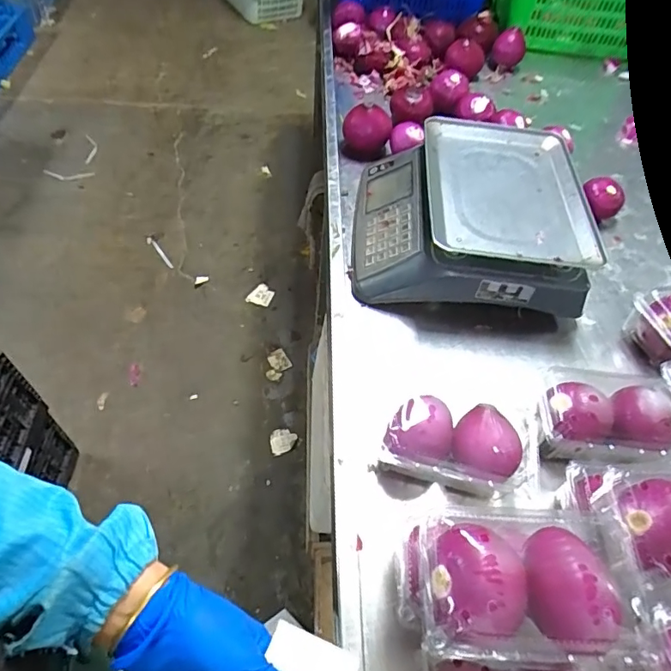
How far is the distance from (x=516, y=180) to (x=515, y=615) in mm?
594

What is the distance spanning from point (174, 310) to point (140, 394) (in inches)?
12.94

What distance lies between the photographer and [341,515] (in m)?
0.523

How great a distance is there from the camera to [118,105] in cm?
232.5

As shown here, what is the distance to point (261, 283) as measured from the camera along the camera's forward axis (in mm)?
1758

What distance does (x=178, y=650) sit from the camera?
30.4cm

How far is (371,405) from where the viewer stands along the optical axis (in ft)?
2.243

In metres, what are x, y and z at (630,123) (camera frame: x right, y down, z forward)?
(0.584, -0.419, 0.987)

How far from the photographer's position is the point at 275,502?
4.367 feet

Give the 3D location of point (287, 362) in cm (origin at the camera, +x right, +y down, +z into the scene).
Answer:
(-15.4, 8.6, 158.3)

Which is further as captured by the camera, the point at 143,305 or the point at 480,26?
the point at 143,305

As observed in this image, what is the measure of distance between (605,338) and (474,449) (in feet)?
1.088

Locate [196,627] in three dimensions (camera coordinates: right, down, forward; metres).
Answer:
(-0.085, 0.179, 0.305)

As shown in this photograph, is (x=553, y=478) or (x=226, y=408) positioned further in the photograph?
(x=226, y=408)

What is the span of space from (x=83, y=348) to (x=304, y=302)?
713mm

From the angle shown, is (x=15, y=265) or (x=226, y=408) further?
(x=15, y=265)

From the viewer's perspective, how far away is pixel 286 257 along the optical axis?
1.830 metres

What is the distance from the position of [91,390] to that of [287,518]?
712 mm

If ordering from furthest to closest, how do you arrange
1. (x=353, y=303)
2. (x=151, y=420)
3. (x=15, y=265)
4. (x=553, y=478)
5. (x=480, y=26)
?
(x=15, y=265)
(x=151, y=420)
(x=480, y=26)
(x=353, y=303)
(x=553, y=478)

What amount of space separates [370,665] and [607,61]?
1311mm

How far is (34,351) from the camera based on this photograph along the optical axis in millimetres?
1581

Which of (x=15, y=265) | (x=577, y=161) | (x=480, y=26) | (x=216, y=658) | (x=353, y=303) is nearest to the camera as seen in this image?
(x=216, y=658)

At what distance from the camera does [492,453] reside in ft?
1.699
